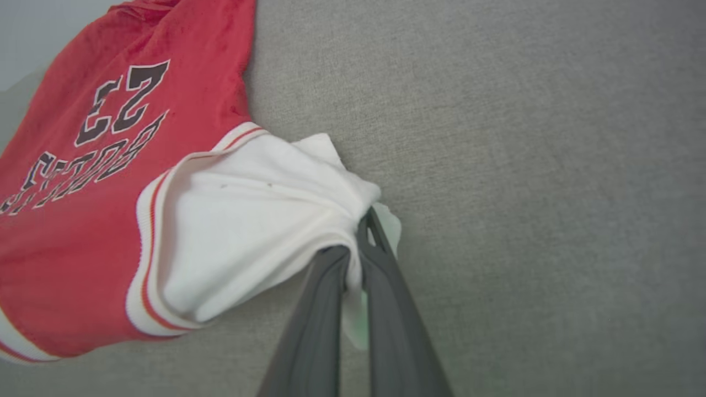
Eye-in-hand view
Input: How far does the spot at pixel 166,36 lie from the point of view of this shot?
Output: 26.2 centimeters
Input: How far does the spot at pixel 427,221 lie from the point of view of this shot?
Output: 14.5 centimeters
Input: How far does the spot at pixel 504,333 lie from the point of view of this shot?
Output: 12.2 centimeters
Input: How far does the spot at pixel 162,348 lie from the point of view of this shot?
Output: 16.0 centimeters
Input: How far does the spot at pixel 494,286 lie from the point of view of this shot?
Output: 12.9 centimeters
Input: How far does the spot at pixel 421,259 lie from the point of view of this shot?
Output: 14.0 centimeters
